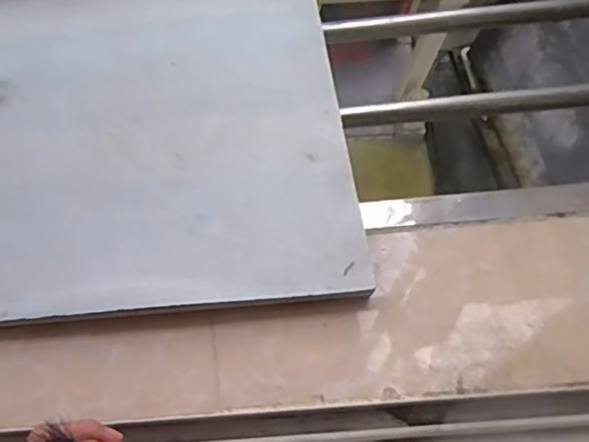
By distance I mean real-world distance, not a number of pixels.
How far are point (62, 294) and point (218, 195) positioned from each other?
0.443 ft

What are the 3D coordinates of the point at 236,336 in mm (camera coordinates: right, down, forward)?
(-41, 80, 387)

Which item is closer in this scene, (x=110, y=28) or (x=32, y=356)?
(x=32, y=356)

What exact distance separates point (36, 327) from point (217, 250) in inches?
5.46

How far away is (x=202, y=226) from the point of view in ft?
1.344

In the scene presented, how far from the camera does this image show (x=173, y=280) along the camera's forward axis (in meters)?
0.387

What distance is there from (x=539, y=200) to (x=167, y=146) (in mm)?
285

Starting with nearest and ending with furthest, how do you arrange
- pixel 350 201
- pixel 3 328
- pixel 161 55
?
pixel 3 328 → pixel 350 201 → pixel 161 55

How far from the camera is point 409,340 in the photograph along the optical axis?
1.320 feet

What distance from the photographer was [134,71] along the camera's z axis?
0.455 m

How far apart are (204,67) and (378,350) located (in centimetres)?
26.4

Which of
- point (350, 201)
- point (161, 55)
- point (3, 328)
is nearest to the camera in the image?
point (3, 328)

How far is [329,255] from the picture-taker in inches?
15.86

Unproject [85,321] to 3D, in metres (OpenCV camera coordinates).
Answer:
(-0.146, 0.070, 0.372)

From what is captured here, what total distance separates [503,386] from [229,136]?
0.258m

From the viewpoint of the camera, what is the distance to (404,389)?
38.5 centimetres

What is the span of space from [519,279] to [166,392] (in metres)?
0.258

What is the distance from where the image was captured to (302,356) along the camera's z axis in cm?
38.7

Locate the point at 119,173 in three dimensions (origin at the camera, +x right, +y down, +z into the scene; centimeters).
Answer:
(-13.4, -3.6, 41.3)

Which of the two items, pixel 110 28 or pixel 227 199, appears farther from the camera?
pixel 110 28

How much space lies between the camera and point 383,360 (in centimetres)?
39.2

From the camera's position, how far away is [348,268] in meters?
0.401

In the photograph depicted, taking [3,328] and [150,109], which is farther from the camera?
[150,109]
